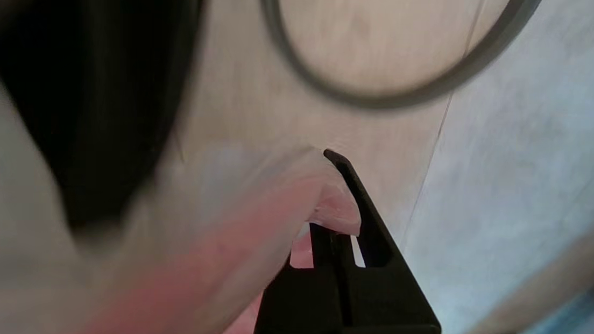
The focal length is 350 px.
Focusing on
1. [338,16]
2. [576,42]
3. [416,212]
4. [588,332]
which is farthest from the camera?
[588,332]

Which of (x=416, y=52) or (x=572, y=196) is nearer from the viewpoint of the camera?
(x=416, y=52)

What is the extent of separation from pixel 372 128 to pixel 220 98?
0.170 metres

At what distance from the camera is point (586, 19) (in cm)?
35.1

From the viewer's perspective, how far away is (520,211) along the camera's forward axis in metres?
0.562

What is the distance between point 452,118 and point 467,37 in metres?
0.095

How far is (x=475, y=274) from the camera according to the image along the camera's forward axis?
25.96 inches

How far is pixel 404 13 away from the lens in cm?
31.3

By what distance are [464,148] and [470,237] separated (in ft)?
0.690

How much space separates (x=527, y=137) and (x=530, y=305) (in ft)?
1.874

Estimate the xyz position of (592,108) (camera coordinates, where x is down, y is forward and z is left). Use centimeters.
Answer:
(-7.4, 44.0, -37.4)

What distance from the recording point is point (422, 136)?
41.6cm

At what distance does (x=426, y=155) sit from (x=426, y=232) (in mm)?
160

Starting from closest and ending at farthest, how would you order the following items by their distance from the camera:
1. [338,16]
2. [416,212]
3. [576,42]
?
[338,16] < [576,42] < [416,212]

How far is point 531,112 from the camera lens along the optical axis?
1.392ft

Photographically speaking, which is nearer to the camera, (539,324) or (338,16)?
(338,16)

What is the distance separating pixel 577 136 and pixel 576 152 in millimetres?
35

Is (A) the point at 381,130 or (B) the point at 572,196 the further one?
(B) the point at 572,196

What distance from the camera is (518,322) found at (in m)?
0.869

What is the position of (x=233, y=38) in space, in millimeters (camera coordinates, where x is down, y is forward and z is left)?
(-108, 293, 54)

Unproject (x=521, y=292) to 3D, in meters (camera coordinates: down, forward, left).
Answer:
(0.275, 0.752, -0.491)

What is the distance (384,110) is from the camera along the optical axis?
1.220ft

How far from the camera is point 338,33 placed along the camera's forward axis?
31.1 cm
